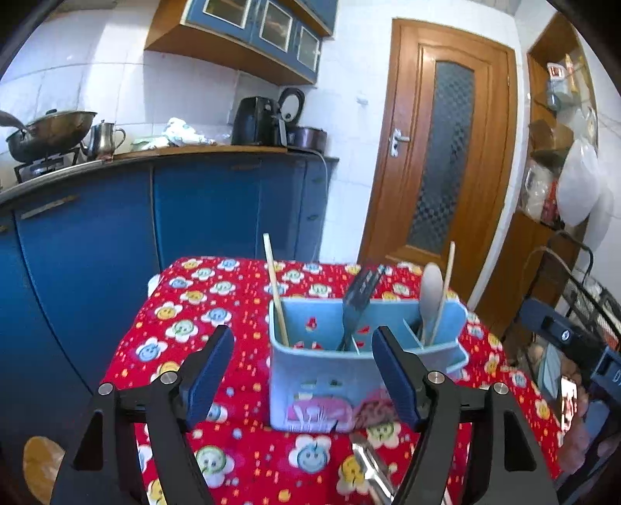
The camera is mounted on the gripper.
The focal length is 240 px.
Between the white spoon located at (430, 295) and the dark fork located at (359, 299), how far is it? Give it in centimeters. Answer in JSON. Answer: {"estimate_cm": 8.0}
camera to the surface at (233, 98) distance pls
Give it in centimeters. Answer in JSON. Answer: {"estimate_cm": 111.7}
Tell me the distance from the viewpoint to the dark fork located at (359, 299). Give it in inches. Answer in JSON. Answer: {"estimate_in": 7.2}
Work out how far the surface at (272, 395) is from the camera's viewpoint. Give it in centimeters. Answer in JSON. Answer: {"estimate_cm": 17.0}
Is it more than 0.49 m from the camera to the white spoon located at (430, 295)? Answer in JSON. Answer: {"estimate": false}
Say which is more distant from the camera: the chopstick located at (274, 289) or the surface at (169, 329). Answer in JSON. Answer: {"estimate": "surface at (169, 329)"}
